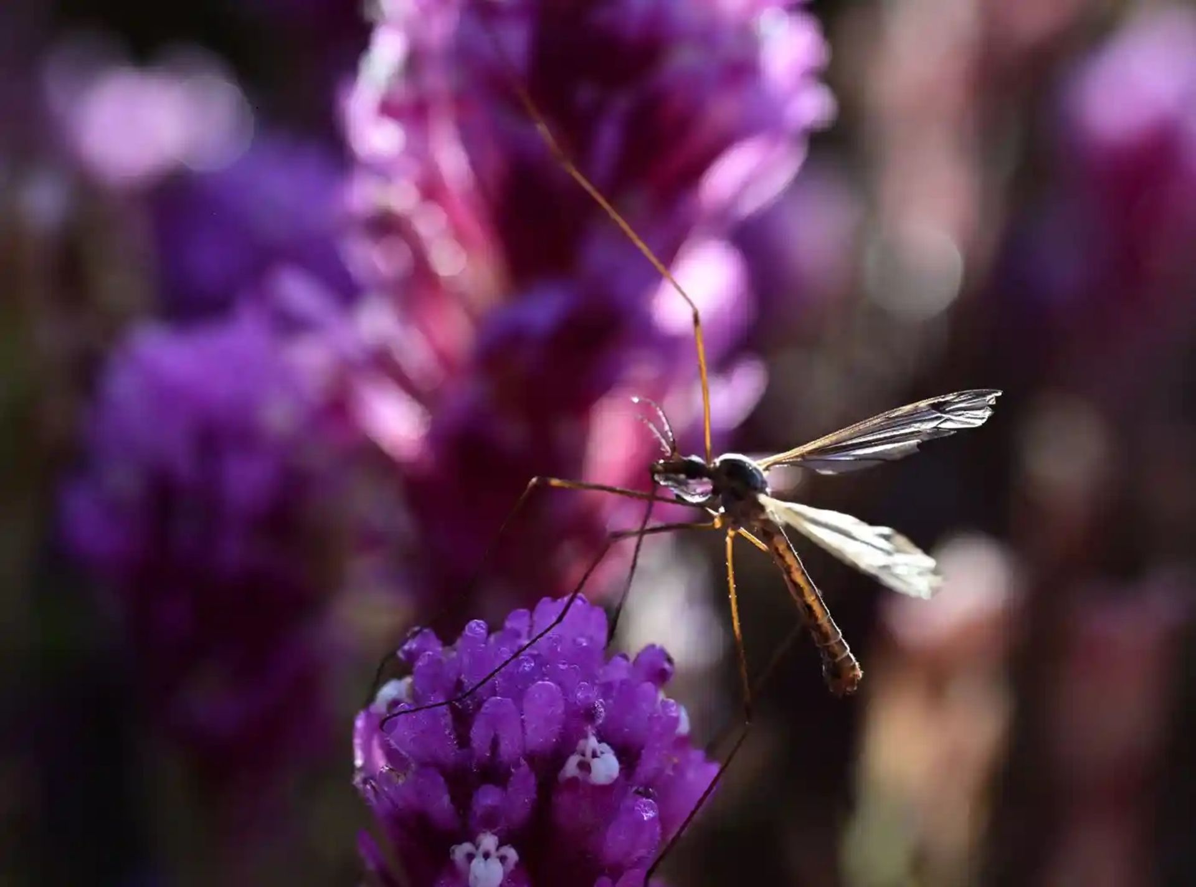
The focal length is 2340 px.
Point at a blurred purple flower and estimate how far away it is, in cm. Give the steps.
Location: (213, 534)
Edges: (188, 330), (245, 775)
Size in pixels = √((245 - 188)² + (775 - 330)²) = 449 px
True size ≈ 3.0 cm
Depth = focal length × true size / size in pixels = 2340 × 3.0 / 449 = 15.6 cm
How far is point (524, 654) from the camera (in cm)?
10.6
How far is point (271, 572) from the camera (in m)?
0.156
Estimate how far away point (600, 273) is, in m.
0.143
